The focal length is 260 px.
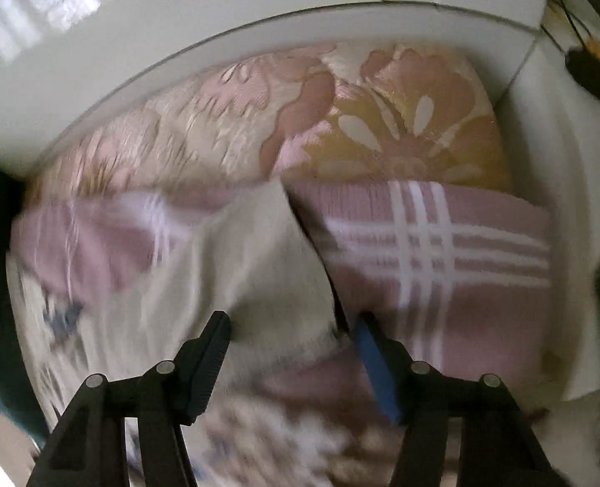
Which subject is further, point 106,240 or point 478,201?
point 106,240

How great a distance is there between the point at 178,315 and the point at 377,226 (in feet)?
0.35

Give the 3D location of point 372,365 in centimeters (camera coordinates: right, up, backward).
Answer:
(2.5, -4.2, -7.9)

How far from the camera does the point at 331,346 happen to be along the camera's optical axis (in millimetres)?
98

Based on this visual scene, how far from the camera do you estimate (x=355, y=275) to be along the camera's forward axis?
0.331 feet

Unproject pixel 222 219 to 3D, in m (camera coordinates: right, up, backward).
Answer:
(-0.038, 0.012, -0.123)

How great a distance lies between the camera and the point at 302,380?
10.1 cm

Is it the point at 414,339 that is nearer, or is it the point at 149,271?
the point at 414,339

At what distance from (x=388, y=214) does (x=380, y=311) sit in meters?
0.04

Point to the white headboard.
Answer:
(168, 29)

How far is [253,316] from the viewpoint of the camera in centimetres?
10.7

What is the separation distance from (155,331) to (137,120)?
0.613 feet

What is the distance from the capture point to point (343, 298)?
101 mm

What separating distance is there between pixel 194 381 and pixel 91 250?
0.17 metres

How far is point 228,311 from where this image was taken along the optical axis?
0.11m

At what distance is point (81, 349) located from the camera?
144 mm

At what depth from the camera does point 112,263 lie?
0.15 meters

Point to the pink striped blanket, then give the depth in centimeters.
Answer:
(440, 251), 9.1 centimeters
